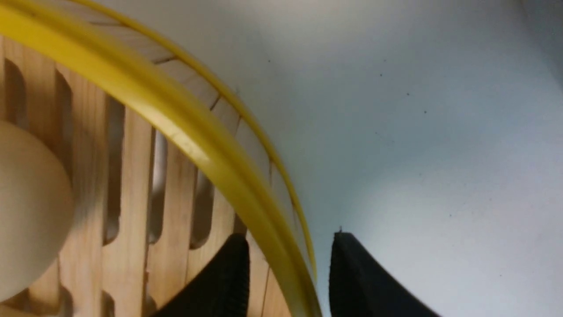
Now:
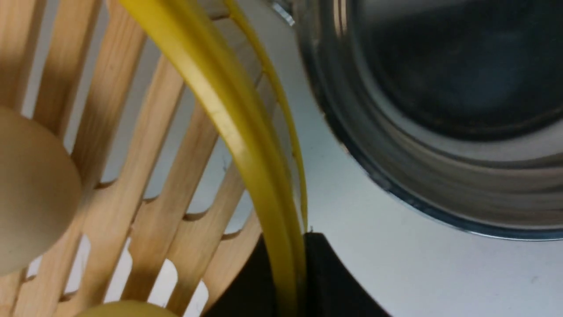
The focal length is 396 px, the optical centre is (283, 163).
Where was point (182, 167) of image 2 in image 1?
moved
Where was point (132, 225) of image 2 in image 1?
moved
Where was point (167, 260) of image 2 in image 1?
out of view
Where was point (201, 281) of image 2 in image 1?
out of view
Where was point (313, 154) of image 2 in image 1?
[408, 99]
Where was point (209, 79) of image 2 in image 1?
moved
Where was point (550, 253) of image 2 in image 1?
out of view
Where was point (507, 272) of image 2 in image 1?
out of view
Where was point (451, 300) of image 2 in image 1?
out of view
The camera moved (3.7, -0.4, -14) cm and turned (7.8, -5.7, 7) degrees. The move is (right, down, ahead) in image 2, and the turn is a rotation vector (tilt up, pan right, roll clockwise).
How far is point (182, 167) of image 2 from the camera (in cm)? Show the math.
Match in image 1: it moved, so can't triangulate
Depth ~ 13.7 cm
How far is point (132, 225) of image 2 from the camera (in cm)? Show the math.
Match in image 1: it moved, so can't triangulate
Depth ~ 14.5 cm
